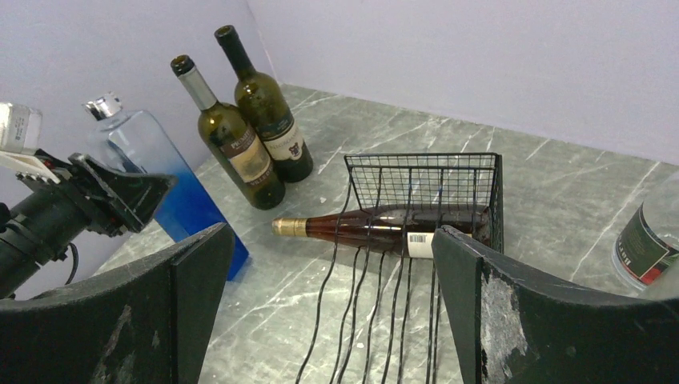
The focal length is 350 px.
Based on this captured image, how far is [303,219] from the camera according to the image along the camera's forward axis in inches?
21.27

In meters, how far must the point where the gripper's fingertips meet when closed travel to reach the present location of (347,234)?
0.36

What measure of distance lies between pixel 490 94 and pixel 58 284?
33.29 inches

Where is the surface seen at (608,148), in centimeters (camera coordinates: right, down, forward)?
(41.9, -6.7, 54.7)

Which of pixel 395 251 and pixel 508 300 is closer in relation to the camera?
pixel 508 300

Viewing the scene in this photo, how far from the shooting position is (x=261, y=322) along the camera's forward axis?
509 millimetres

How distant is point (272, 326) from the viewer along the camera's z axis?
501mm

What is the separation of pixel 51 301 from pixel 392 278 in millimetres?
465

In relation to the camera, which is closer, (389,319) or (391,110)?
(389,319)

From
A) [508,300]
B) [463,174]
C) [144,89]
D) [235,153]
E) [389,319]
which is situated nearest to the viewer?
[508,300]

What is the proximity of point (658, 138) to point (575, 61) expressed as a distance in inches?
6.65

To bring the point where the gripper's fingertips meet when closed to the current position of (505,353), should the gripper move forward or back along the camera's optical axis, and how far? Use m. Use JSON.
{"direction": "back", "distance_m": 0.066}

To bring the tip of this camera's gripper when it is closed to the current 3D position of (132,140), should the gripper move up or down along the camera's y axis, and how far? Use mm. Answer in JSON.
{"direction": "up", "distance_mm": 75}

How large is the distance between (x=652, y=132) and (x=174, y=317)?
646 millimetres

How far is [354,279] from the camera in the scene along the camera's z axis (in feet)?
1.69

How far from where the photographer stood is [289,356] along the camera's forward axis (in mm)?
470

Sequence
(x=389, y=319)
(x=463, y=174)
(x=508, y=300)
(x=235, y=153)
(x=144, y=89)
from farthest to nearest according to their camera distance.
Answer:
(x=144, y=89) > (x=463, y=174) > (x=235, y=153) > (x=389, y=319) > (x=508, y=300)

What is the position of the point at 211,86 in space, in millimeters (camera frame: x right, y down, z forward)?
(-297, -229, 766)

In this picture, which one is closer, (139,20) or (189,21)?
(139,20)

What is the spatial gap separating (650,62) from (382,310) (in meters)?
0.48

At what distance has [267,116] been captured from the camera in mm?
544

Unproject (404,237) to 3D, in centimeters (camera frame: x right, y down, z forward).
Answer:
(7.8, 6.2, 46.1)

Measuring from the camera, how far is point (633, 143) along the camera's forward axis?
0.52 metres

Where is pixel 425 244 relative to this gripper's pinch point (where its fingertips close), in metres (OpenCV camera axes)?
(0.110, 0.052, 0.305)

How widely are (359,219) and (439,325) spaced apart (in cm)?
17.5

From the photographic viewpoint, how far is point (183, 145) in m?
0.75

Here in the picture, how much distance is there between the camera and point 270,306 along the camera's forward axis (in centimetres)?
52.1
